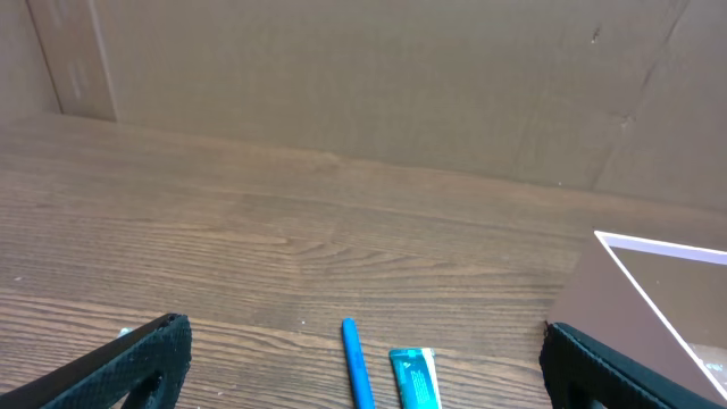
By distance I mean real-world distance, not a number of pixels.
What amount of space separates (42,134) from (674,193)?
1.003 m

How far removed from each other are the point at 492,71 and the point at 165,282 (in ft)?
1.621

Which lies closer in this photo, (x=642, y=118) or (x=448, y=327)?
(x=448, y=327)

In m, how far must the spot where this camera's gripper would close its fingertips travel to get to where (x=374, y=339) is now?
0.219

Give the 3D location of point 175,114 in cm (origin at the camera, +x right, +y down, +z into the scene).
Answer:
(-30.6, -14.8, 59.2)

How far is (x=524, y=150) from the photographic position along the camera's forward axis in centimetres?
59.3

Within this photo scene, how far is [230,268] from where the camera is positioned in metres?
0.348

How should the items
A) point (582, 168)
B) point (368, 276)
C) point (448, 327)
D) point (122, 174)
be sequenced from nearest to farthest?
1. point (448, 327)
2. point (368, 276)
3. point (122, 174)
4. point (582, 168)

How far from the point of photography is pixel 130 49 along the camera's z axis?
1.785 feet

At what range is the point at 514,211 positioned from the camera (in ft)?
1.721

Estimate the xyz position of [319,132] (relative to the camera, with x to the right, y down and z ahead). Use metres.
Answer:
(-0.073, -0.118, 0.595)

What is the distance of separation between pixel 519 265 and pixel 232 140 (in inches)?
18.58

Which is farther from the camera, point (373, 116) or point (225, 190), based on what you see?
point (373, 116)

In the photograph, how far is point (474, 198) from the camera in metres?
0.544

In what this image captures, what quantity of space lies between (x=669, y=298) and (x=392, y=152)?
400 millimetres

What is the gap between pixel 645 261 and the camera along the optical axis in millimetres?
297

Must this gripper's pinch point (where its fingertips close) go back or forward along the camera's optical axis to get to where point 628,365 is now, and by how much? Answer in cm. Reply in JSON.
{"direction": "back", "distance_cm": 2.6}

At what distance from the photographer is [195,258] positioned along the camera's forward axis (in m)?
0.353

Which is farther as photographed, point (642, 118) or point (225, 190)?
point (642, 118)

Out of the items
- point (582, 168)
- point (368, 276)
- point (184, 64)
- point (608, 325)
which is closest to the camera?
point (608, 325)

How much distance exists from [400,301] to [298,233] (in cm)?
13.9

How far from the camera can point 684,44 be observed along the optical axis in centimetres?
50.5

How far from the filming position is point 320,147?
607 millimetres

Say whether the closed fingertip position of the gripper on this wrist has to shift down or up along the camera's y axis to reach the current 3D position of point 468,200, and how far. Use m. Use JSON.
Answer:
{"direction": "up", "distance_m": 0.041}

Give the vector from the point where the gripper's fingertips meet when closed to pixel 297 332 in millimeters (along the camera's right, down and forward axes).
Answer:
(-53, 68, 200)

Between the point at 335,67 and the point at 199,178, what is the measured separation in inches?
9.80

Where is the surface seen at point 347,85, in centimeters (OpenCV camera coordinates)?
(-2.7, -18.0, 55.4)
